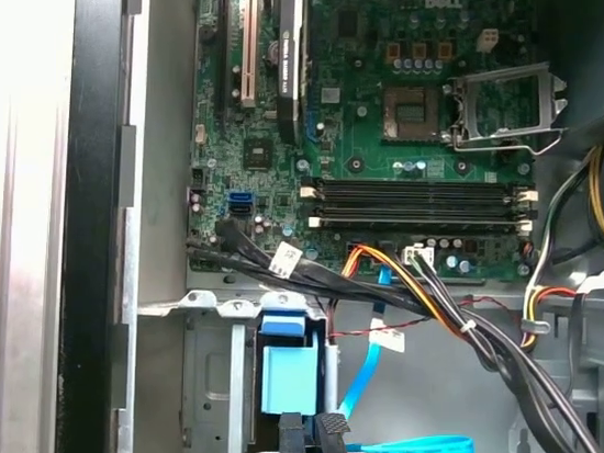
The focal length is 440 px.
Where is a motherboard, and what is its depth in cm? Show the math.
Location: (383, 123)
Endpoints: (194, 124), (542, 141)
Size in pixels = sqrt((542 - 194)^2 + (141 - 124)^2) = 348 px
Actual size: about 24.0 cm
Depth = focal length * actual size / size in pixels = 440 * 24.0 / 348 = 30.3 cm
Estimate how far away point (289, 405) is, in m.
0.170
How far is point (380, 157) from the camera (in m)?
0.312
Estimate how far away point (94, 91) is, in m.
0.162
